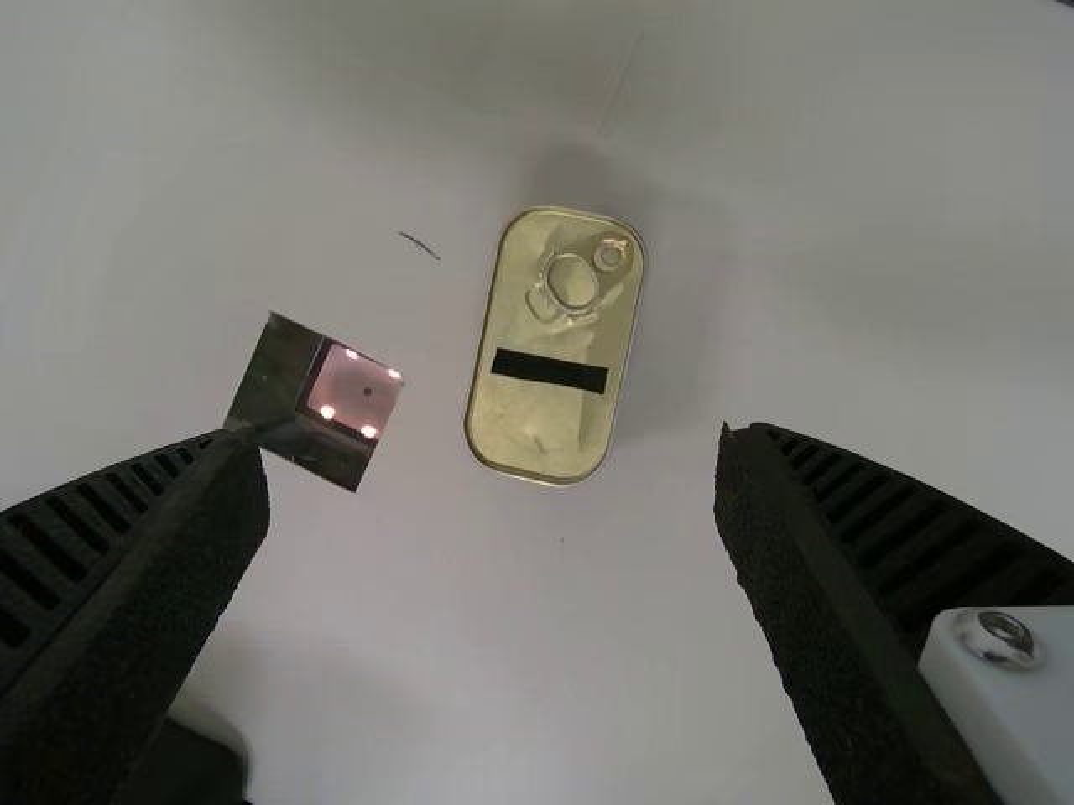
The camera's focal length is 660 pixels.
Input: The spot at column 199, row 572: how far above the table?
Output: 207 mm
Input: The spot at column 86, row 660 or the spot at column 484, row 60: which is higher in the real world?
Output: the spot at column 86, row 660
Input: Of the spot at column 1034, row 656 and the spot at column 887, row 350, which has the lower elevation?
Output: the spot at column 887, row 350
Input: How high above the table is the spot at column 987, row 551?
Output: 213 mm
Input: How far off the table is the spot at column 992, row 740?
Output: 236 mm
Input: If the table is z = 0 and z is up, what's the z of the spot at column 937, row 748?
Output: 235 mm
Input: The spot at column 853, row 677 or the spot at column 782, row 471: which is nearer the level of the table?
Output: the spot at column 782, row 471
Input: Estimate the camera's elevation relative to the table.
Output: 292 mm
